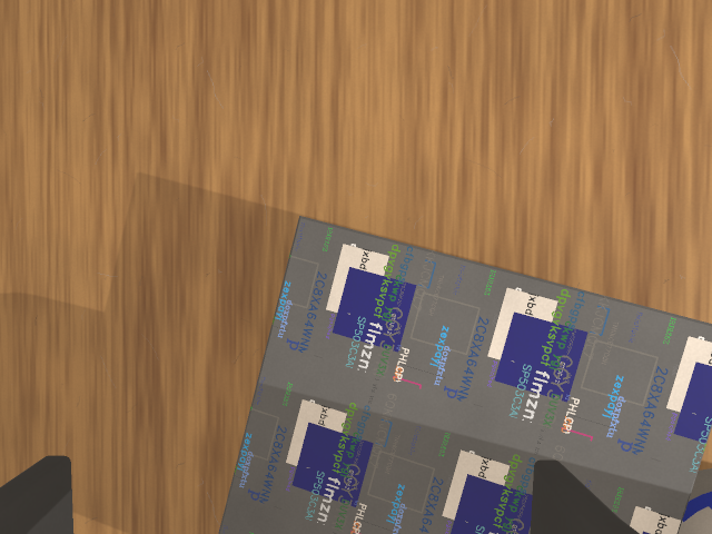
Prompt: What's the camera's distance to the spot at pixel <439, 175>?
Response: roughly 0.20 m

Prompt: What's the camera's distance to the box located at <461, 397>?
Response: roughly 0.16 m

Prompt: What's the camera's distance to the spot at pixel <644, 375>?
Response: roughly 0.15 m

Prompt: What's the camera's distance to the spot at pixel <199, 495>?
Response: roughly 0.22 m

